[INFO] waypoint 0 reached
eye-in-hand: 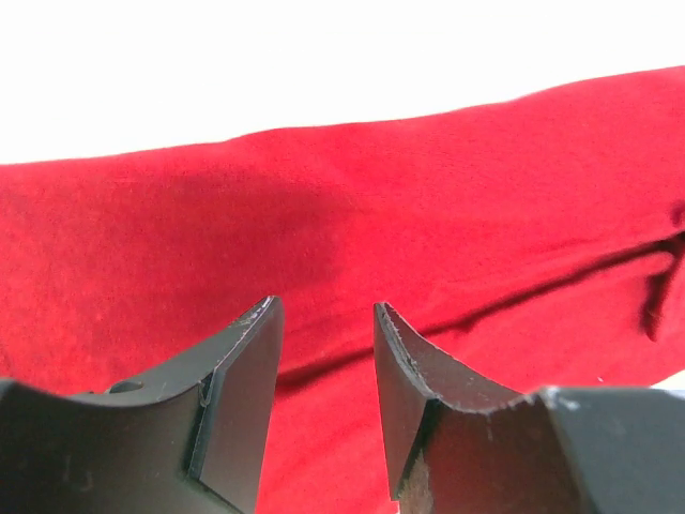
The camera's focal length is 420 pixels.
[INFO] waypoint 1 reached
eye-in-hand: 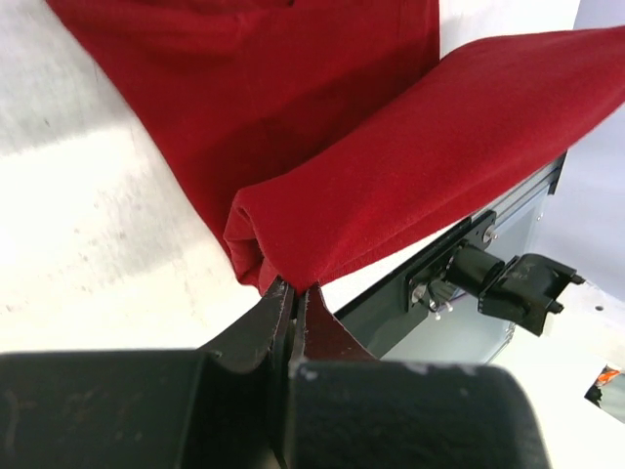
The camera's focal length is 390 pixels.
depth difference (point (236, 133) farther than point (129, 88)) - 50 millimeters
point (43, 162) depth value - 191 millimeters
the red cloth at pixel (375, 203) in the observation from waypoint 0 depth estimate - 174 millimeters
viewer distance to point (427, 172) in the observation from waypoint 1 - 175 millimeters
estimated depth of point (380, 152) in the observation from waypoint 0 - 172 millimeters
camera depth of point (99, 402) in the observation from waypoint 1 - 31 millimeters
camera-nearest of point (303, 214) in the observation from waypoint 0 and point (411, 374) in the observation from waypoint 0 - Point (411, 374) in the observation from waypoint 0
